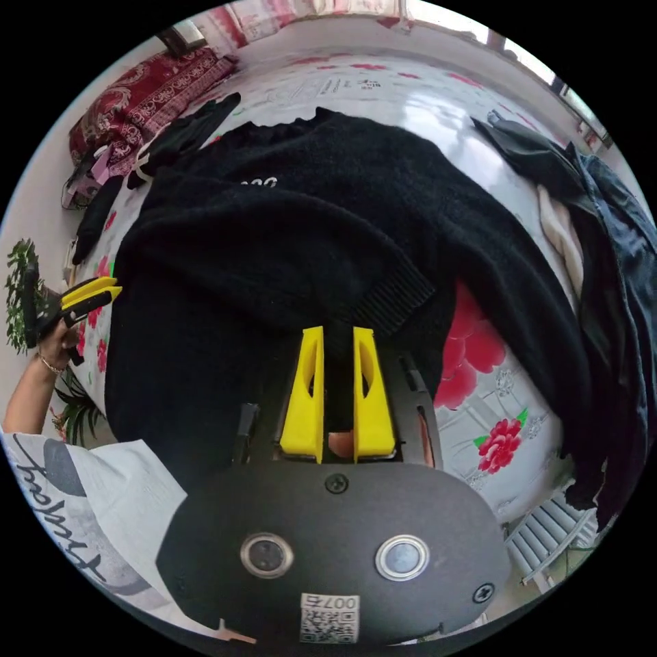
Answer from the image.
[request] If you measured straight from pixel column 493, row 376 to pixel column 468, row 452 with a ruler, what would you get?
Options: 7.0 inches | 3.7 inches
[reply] 3.7 inches
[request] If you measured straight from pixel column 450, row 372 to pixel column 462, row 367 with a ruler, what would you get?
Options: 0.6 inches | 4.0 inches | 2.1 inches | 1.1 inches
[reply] 0.6 inches
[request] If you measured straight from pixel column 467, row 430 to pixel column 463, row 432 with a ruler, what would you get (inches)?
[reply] 0.2 inches
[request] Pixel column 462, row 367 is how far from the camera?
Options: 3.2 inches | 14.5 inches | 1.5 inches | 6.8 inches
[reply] 6.8 inches
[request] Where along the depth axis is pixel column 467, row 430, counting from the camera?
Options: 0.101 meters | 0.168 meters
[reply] 0.168 meters
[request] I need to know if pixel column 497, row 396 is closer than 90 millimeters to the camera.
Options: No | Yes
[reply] No
